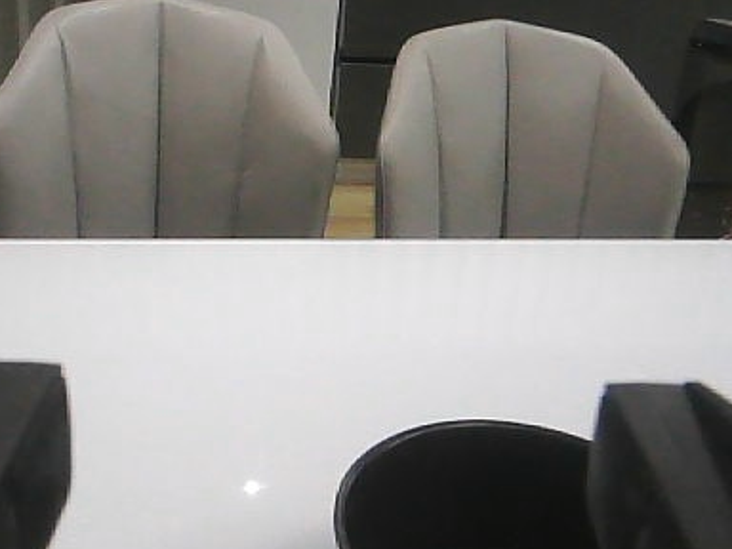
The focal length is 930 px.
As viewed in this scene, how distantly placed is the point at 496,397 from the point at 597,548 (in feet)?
0.731

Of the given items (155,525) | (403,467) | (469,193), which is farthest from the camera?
(469,193)

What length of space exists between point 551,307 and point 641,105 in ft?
2.150

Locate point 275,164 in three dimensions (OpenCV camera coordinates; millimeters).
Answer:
(-128, -155, 1311)

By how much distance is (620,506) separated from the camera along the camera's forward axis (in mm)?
98

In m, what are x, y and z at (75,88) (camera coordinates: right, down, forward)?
(-0.399, -0.255, 1.261)

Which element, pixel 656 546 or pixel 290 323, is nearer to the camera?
pixel 656 546

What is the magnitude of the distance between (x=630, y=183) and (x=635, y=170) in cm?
2.1

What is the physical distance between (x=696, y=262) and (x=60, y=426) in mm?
960

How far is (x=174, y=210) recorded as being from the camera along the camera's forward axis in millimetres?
1363

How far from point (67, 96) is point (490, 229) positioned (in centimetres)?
65.7

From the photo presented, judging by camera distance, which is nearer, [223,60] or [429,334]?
[429,334]

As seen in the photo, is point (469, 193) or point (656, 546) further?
point (469, 193)

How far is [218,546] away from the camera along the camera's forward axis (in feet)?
1.667

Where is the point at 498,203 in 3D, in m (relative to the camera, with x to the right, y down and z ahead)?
(0.205, -0.111, 1.449)

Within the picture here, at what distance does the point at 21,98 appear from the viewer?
119.6 cm

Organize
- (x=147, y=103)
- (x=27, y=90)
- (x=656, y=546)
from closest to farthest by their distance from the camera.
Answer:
1. (x=656, y=546)
2. (x=27, y=90)
3. (x=147, y=103)

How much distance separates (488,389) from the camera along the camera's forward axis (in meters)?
0.698

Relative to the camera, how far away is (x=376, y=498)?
1.508 feet

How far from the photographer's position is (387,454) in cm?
45.9

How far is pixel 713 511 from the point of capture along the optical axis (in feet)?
0.285

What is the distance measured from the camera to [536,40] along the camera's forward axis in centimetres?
144.2
